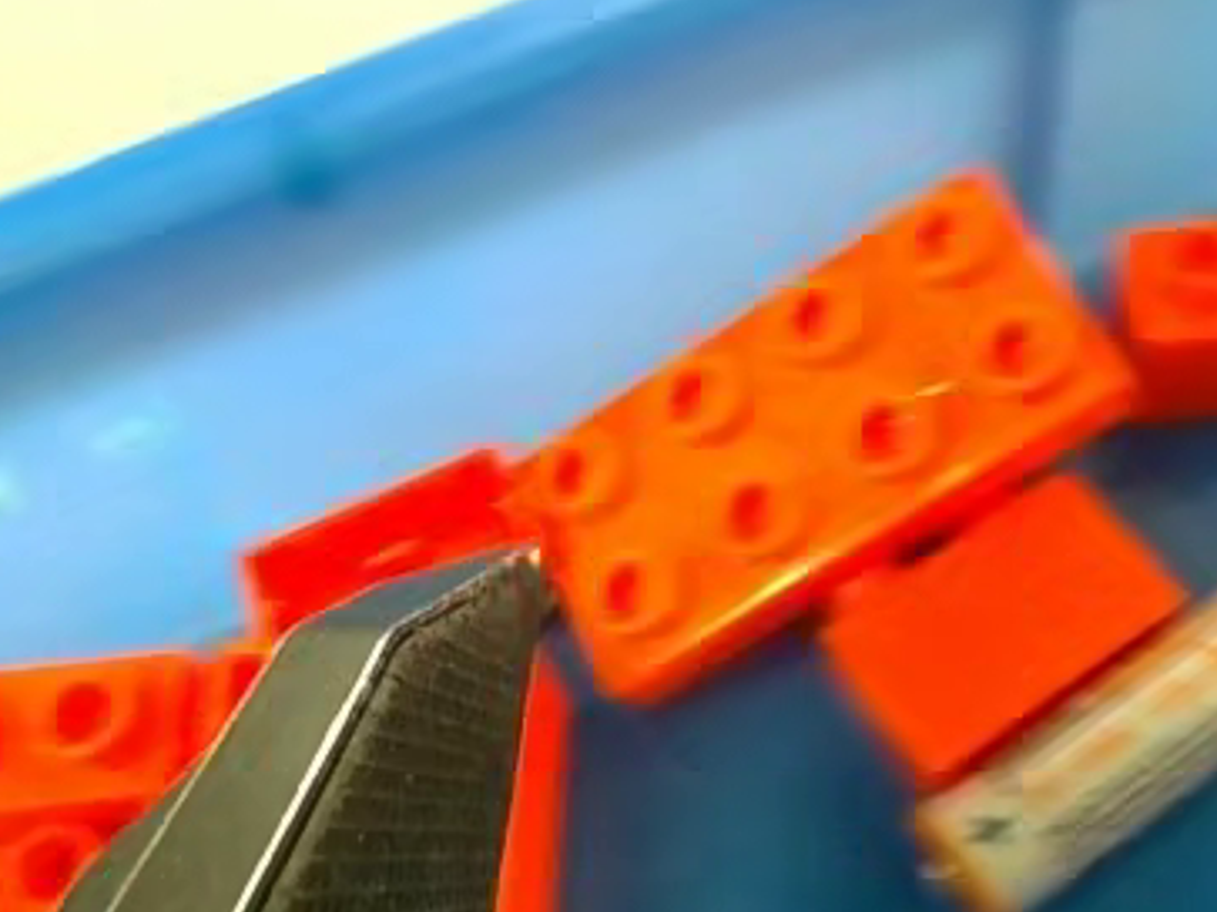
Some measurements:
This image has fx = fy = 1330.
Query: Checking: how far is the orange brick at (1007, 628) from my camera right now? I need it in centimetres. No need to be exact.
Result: Roughly 14 centimetres from the viewpoint.
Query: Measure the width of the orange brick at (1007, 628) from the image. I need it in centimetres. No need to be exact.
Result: I'd estimate 2 centimetres.
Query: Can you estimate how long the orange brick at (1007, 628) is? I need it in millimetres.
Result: Maybe 36 millimetres.
